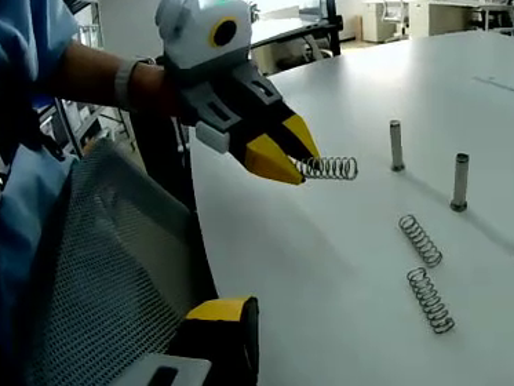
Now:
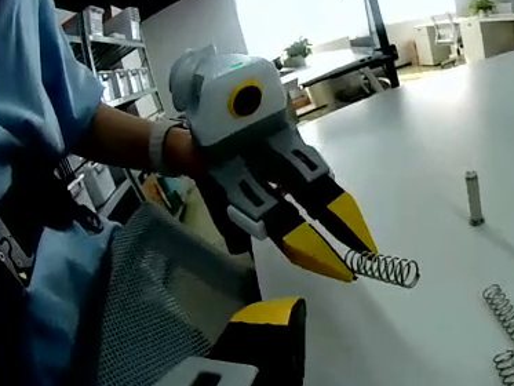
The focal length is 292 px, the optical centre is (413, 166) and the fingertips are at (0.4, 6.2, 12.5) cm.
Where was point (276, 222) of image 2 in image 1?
[240, 133]
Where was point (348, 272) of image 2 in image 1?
[298, 175]
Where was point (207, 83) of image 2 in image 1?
[193, 14]
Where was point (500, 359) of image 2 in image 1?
[413, 274]
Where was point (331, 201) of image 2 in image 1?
[285, 119]
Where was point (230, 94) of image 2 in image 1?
[213, 25]
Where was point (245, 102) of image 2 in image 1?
[223, 34]
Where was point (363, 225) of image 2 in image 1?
[310, 139]
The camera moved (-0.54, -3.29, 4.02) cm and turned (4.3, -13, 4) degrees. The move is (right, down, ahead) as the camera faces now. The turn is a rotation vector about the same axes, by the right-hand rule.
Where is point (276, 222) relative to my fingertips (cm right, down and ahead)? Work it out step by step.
Match in image 1: (240, 133)
Lens distortion: too large to triangulate
Depth ≈ 16.9 cm
Right of the camera ≈ -8.8 cm
Down from the camera ≈ 3.6 cm
Offset = (right, down, depth) − fingertips = (-8.8, 3.6, 16.9) − (0.4, 6.2, 12.5) = (-9.2, -2.6, 4.4) cm
Between the fingers? no
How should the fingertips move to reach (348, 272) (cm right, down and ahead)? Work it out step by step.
Match in image 1: (298, 175)
Lens distortion: small
With the camera's turn undone = (298, 175) rotated by (-4.3, 13, -4) degrees = (371, 201)
Parallax in y = 201 − 272 = -71 px
Pixels from centre = 201 − 166 = 35 px
Depth = (focal length × move down − pixels from centre × move ahead) / parallax = (292 × (-3.29) − 35 × 4.02) / (-71) = (-960.68 − 140.7) / (-71) = -1101.38 / (-71) = 15.5 cm
Right of the camera ≈ -3.7 cm
Down from the camera ≈ 6.0 cm
Offset = (right, down, depth) − fingertips = (-3.7, 6.0, 15.5) − (0.4, 6.2, 12.5) = (-4.1, -0.2, 3.0) cm
Between the fingers? no
